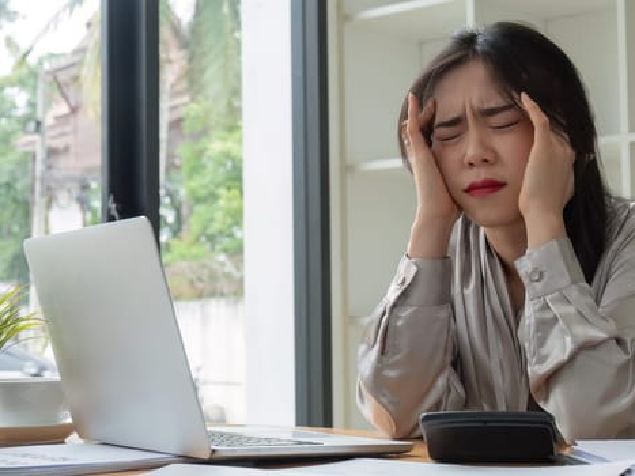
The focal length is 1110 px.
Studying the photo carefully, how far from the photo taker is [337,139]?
3.00 metres

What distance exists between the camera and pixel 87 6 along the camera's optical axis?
7814 millimetres

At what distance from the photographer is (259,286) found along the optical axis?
311 cm

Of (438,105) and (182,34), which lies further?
(182,34)

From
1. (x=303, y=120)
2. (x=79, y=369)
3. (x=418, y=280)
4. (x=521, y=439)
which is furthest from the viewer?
(x=303, y=120)

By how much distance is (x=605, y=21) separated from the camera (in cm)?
286

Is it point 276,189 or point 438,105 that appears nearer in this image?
point 438,105

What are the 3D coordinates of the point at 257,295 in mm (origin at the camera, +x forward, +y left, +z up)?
(3104, 167, -161)

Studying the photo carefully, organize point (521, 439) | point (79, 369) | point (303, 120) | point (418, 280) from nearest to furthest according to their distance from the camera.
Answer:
point (521, 439)
point (79, 369)
point (418, 280)
point (303, 120)

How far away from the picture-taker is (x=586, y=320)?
60.3 inches

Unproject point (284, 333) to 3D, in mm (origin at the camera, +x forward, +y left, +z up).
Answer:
(3021, 89, -261)

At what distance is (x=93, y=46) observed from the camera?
9.49 meters

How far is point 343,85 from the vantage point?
3.01 meters

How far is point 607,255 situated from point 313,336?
137cm

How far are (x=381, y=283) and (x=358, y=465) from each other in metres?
2.00

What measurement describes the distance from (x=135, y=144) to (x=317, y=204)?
1.97 ft

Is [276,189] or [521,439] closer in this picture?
[521,439]

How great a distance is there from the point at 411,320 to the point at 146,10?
119cm

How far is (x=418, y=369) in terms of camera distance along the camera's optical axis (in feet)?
5.65

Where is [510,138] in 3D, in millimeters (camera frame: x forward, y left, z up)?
(1762, -307, 159)

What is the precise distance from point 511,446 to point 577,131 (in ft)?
2.79

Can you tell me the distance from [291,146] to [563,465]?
81.7 inches

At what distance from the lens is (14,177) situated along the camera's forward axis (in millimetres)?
10067
